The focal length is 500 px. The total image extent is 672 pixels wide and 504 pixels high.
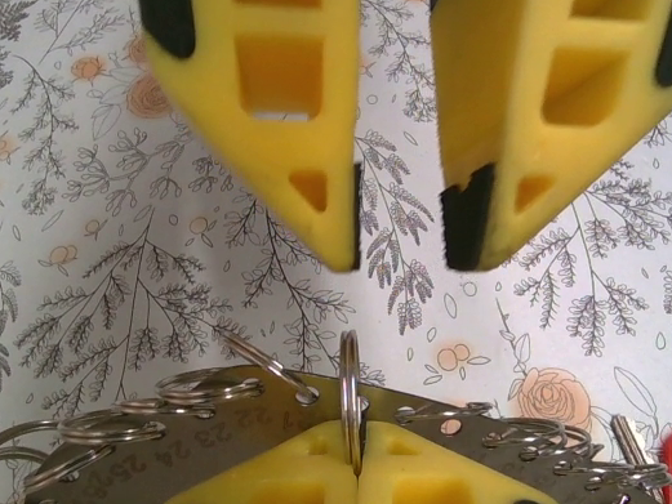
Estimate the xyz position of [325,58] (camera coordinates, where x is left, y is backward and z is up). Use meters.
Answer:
(0.001, -0.062, 0.024)

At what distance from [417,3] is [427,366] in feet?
0.714

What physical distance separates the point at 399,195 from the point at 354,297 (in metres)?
0.055

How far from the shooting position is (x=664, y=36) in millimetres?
65

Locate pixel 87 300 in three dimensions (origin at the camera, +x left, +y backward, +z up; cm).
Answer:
(11.3, -23.0, -2.2)

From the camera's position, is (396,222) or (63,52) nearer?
(396,222)

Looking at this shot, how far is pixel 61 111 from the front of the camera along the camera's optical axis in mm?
291

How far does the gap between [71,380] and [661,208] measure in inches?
10.45

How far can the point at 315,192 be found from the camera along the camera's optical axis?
0.227 feet

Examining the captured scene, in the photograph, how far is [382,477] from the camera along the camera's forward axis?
0.069 meters

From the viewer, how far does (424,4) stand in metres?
0.296

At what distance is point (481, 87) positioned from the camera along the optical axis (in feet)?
0.252

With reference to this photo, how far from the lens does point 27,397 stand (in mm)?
211

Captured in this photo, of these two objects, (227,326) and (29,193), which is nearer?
(227,326)

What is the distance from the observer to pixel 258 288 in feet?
0.729

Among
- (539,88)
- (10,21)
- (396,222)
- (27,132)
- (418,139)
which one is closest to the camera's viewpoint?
(539,88)

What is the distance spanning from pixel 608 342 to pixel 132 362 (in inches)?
7.65
